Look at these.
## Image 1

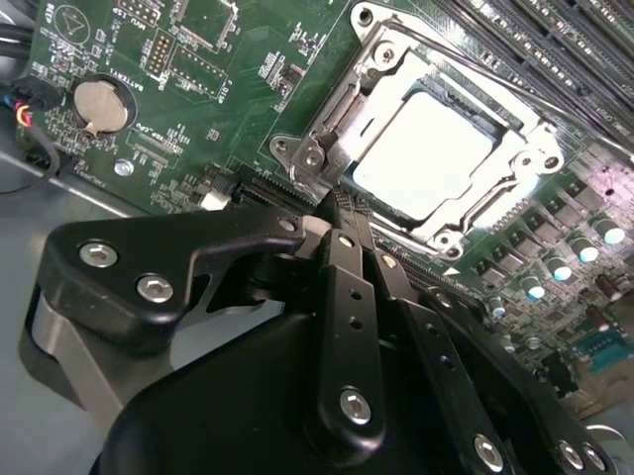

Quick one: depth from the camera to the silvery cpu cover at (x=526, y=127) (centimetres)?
Its depth is about 14.9cm.

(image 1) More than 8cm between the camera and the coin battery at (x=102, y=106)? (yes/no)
yes

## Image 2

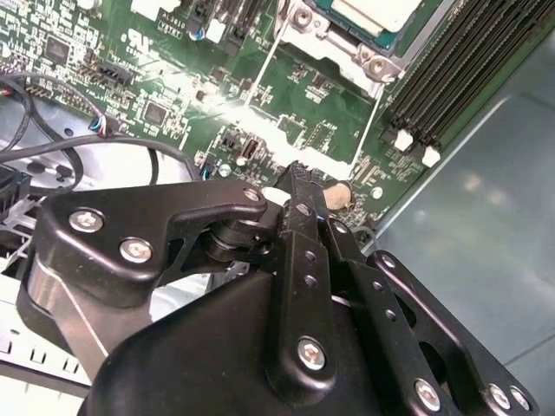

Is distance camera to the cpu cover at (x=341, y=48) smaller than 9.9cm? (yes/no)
no

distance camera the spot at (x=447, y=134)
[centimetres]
Looks like 20.3cm.

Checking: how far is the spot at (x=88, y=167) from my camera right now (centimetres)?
Estimated at 24.0cm.

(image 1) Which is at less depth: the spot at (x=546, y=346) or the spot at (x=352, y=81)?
Should be the spot at (x=352, y=81).

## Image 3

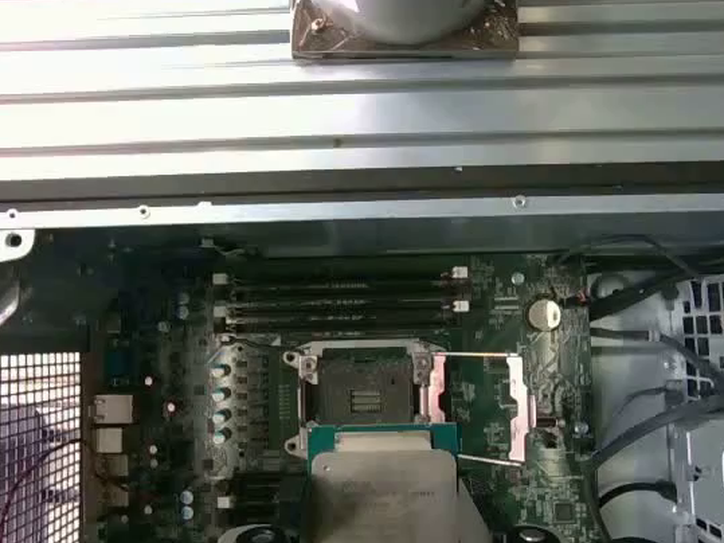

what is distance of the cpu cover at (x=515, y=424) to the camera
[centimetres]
That's 28.8cm.

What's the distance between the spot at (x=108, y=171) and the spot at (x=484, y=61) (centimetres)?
Around 27.6cm.

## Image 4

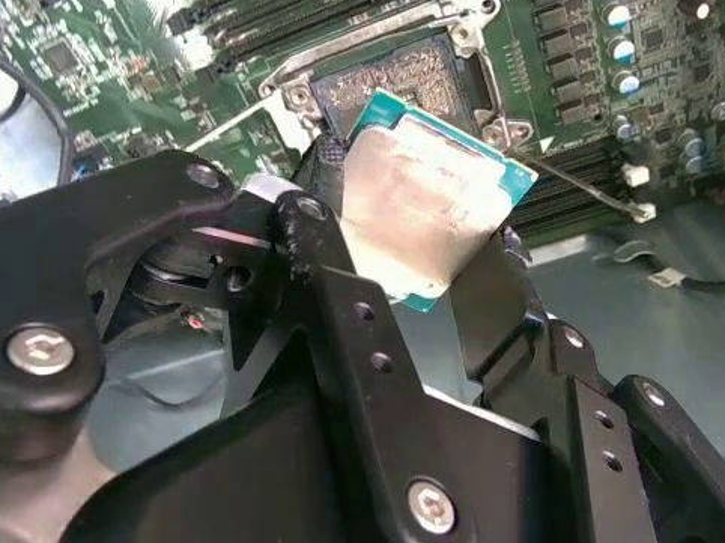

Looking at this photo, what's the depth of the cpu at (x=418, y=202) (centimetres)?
Depth: 14.0cm.

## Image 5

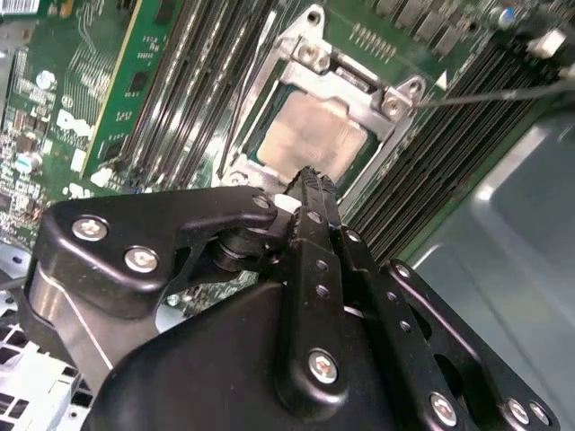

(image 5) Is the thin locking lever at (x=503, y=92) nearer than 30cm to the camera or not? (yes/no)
yes

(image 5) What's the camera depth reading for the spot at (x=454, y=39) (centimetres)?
Roughly 15.0cm from the viewpoint.

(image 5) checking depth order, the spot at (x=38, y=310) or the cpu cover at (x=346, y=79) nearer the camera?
That would be the spot at (x=38, y=310).

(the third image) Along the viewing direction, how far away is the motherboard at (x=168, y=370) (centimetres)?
Estimated at 33.5cm.

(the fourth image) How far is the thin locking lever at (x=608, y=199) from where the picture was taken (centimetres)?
26.8cm from the camera.

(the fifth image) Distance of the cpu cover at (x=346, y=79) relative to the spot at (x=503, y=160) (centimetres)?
About 9.6cm.

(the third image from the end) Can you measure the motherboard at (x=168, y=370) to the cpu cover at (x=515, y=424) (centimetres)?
Roughly 21.3cm.

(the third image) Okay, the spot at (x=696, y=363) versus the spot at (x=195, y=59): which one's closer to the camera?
The spot at (x=696, y=363) sits closer.

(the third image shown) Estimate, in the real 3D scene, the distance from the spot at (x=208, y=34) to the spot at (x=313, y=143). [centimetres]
They're about 11.2cm apart.

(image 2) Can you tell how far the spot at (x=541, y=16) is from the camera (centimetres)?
I'd say 16.9cm.

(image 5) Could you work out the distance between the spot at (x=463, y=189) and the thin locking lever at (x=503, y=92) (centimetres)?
I get 5.2cm.

